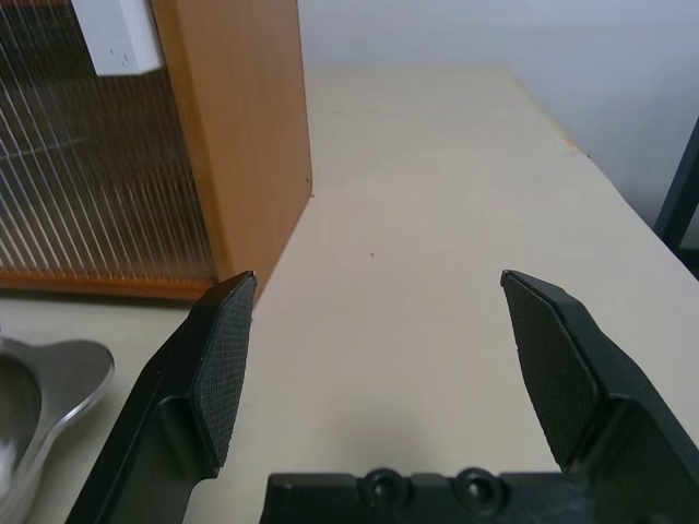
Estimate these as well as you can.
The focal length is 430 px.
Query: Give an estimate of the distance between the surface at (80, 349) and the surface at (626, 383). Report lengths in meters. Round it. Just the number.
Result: 0.18
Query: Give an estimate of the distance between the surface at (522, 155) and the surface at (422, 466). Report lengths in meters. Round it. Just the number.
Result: 0.31
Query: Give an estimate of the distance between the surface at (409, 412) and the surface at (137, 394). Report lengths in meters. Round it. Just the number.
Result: 0.12
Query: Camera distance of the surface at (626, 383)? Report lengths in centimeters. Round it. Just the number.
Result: 7
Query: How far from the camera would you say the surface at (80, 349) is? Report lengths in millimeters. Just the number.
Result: 166
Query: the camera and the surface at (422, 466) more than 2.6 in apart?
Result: Yes.
